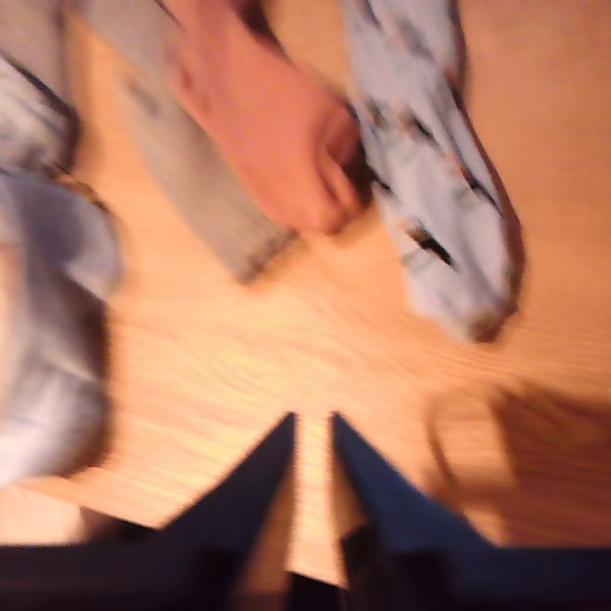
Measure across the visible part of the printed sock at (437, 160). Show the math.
Physical size: about 4.9 cm
Edges: (377, 179), (477, 148)
Size in pixels = sqrt((477 - 377)^2 + (179 - 148)^2) = 105 px
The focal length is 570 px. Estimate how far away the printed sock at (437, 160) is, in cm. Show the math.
Depth = focal length * physical size / size in pixels = 570 * 4.9 / 105 = 26.6 cm
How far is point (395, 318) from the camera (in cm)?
28.3
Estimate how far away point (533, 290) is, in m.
0.270
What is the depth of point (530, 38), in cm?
31.0
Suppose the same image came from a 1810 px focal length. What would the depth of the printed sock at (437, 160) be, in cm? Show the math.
Depth = focal length * physical size / size in pixels = 1810 * 4.9 / 105 = 84.5 cm
